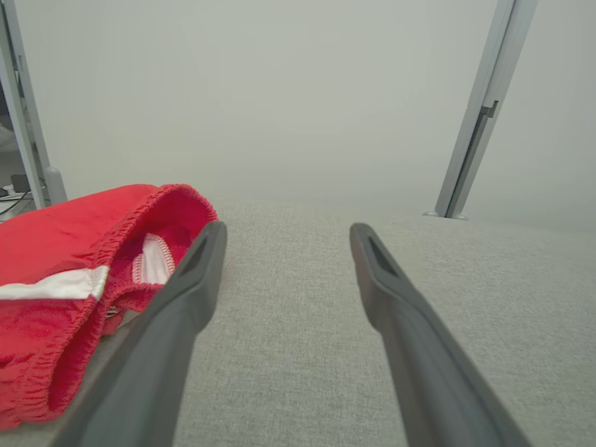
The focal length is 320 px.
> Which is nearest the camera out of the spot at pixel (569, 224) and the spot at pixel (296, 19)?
The spot at pixel (296, 19).
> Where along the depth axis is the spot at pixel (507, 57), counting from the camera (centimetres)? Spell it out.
Sixty centimetres.
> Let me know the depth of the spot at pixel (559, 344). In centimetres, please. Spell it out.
Twenty-six centimetres.
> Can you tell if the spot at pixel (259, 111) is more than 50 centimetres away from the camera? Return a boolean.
True
